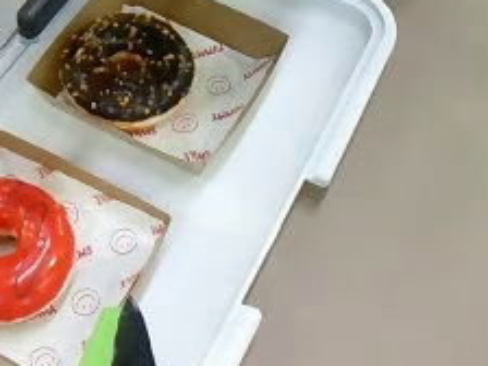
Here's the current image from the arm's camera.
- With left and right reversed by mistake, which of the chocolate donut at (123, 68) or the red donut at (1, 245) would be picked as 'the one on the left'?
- the chocolate donut
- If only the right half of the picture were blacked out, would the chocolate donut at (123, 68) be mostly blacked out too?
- no
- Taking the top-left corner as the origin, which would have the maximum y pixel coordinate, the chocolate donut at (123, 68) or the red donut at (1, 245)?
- the red donut
